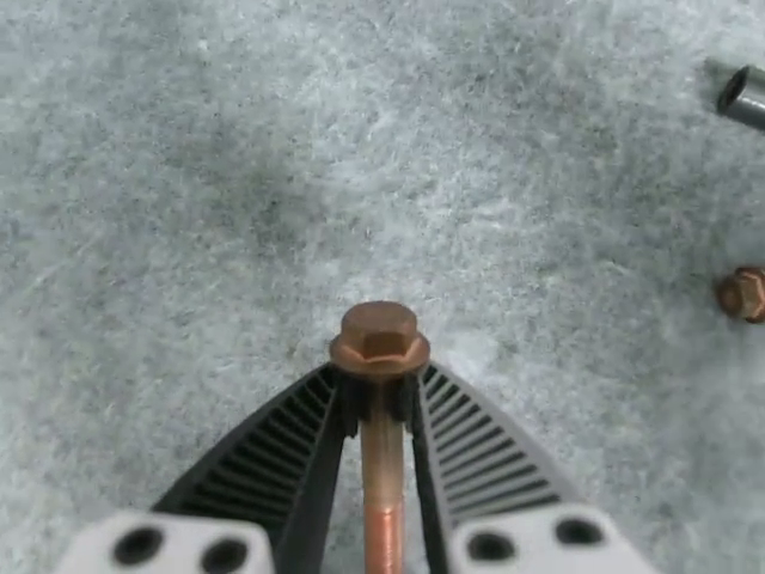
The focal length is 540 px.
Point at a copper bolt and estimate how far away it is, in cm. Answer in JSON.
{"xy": [378, 346], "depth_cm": 11.7}
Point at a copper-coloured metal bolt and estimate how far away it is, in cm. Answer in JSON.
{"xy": [742, 289], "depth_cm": 18.8}
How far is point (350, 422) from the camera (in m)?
0.123
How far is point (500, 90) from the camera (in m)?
0.209
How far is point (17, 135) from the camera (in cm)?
21.8
